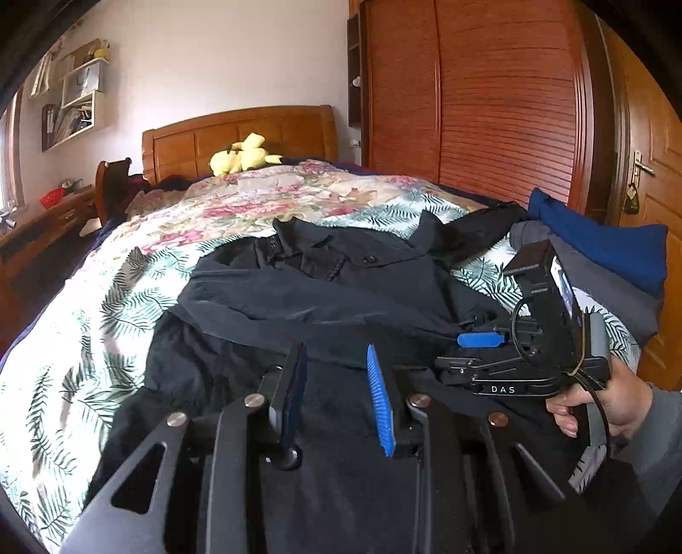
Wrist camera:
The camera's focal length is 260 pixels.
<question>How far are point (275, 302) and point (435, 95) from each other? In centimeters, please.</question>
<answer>~119.9 cm</answer>
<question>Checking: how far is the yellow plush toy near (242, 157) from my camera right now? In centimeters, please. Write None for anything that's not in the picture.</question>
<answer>~145.9 cm</answer>
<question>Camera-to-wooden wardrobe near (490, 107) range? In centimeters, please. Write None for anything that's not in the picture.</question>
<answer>~70.4 cm</answer>
